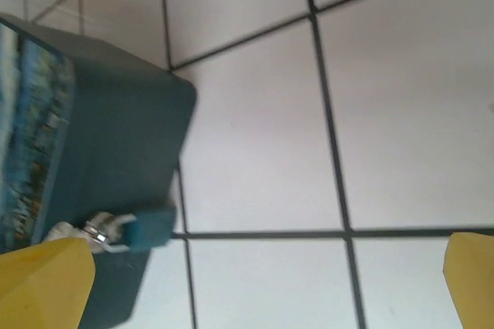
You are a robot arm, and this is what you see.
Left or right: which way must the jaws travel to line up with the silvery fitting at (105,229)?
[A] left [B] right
[A]
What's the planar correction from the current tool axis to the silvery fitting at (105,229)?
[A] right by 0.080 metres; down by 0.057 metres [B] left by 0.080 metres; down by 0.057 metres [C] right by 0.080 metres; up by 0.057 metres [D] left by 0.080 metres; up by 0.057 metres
[B]
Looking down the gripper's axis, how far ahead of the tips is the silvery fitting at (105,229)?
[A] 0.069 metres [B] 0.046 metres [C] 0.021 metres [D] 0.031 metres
[A]
